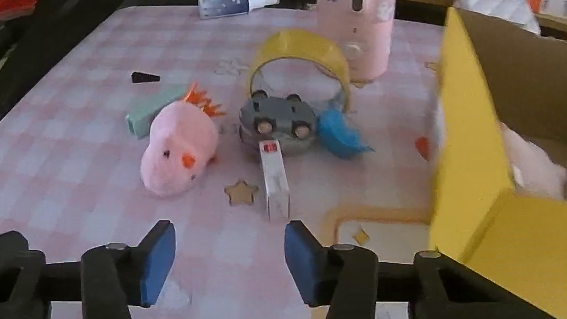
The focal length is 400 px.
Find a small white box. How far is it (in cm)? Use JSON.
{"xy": [276, 178], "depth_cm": 27.6}
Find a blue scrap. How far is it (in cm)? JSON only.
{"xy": [339, 136], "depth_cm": 30.9}
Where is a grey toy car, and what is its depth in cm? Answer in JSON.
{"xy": [278, 123], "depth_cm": 30.4}
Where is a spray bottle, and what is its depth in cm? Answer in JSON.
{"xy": [236, 3], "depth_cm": 55.3}
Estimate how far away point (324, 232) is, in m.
0.273
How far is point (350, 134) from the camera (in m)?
0.312
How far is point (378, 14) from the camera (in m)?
0.364
